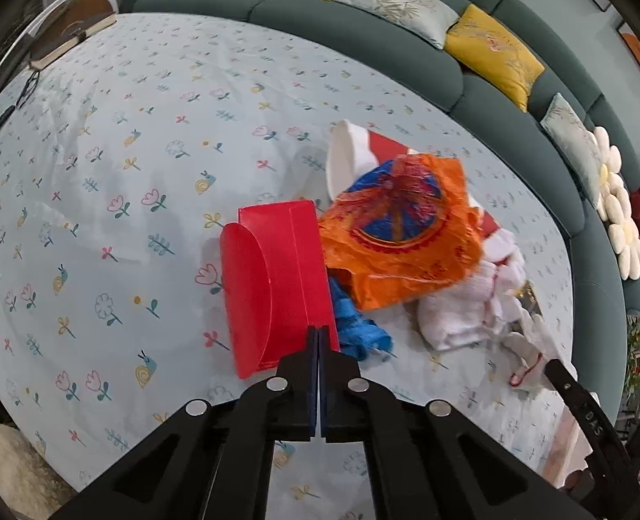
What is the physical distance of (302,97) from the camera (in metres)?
0.236

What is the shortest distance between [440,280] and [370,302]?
4.5 centimetres

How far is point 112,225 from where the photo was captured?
0.140 m

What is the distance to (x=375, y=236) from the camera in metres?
0.160

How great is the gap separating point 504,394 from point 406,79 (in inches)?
29.12

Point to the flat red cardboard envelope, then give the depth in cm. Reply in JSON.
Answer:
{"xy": [275, 286], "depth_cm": 11.9}

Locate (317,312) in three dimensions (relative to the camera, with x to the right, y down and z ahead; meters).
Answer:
(-0.001, 0.024, 0.120)

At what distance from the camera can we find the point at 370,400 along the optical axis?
6.9 centimetres

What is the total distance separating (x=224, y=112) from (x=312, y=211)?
0.503 ft

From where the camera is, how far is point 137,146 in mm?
166

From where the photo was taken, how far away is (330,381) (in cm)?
8.2

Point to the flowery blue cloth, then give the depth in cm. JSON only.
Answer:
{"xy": [106, 202], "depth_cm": 14.3}

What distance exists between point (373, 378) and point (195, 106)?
10.72 inches

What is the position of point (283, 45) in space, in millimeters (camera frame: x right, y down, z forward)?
(-52, -306, 277)

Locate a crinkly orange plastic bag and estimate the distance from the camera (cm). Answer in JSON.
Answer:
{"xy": [403, 236], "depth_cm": 15.7}

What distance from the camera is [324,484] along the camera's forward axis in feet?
0.397

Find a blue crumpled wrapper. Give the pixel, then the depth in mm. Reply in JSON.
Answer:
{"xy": [360, 325], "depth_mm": 143}

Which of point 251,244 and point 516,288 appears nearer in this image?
point 251,244

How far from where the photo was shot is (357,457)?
0.133 m

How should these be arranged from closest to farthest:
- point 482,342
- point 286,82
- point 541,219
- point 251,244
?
point 251,244 < point 482,342 < point 286,82 < point 541,219

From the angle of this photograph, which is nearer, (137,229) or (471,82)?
(137,229)
